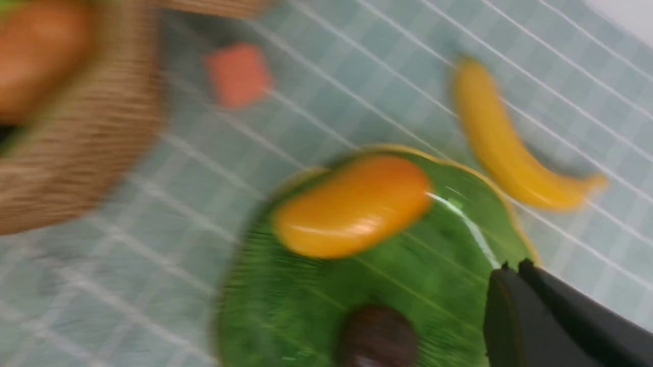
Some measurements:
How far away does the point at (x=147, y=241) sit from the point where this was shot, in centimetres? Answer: The point at (x=147, y=241) sits about 35.8 centimetres away.
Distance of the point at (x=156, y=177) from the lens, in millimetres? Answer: 369 millimetres.
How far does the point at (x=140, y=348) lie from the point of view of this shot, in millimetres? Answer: The camera is 343 millimetres from the point at (x=140, y=348).
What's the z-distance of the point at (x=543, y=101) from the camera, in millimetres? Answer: About 448 millimetres from the camera.
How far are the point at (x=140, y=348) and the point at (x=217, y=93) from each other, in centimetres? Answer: Roughly 21.0 centimetres.
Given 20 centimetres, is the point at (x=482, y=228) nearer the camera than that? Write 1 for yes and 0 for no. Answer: 0
